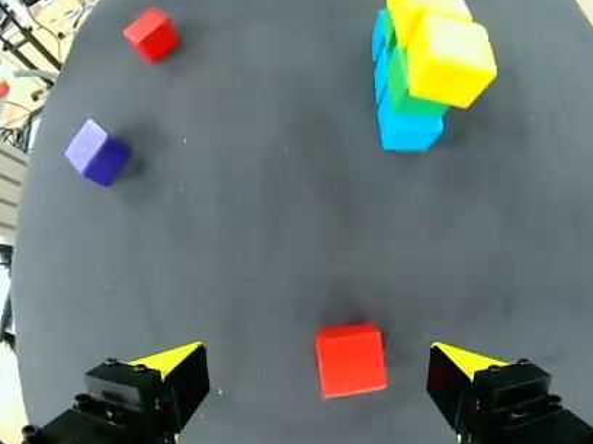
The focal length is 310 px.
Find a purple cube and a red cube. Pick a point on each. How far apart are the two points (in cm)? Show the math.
Purple cube: at (98, 155), depth ≈ 14.3 cm
Red cube: at (351, 351), depth ≈ 13.4 cm
Offset in the image plane ≈ 18.2 cm
Depth offset = 14.3 - 13.4 = 0.9 cm
Distance = √(offset in the image plane² + depth offset²) = √(18.2² + 0.9²) = 18.2 cm
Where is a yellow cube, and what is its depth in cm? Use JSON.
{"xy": [451, 55], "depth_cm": 9.5}
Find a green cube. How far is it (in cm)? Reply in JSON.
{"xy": [404, 105], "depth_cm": 13.8}
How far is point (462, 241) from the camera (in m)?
0.17
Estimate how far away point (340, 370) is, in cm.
13.2
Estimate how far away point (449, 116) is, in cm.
18.7
